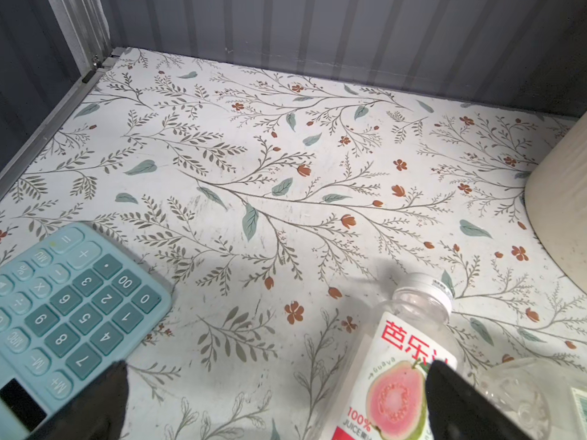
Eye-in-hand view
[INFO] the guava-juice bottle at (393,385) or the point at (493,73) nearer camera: The guava-juice bottle at (393,385).
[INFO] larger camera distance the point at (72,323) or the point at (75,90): The point at (75,90).
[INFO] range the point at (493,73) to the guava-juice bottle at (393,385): 46 centimeters.
